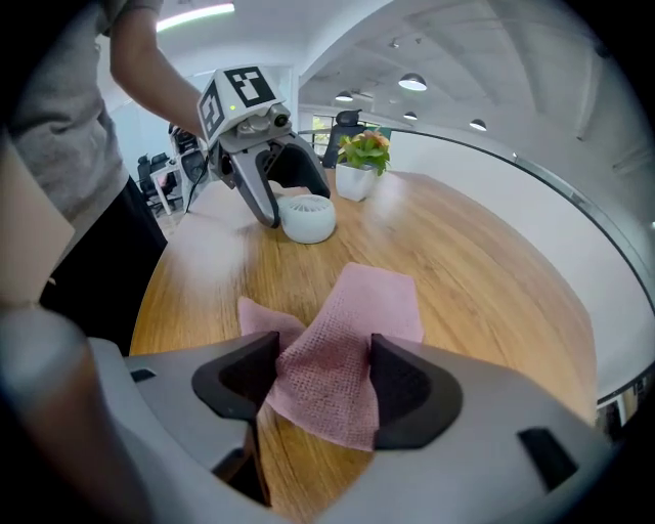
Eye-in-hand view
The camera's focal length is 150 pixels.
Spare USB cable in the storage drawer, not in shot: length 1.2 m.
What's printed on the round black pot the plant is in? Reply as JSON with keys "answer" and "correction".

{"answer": null, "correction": "The plant's pot is white, not black, and no print is visible on it."}

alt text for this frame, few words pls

Two grippers working over a wooden table

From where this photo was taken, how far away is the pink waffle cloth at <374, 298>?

12.2 centimetres

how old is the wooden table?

Can't tell the table's age from a photo.

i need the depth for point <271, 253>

18.4 centimetres

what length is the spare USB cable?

The spare USB cable is 1.2 m long.

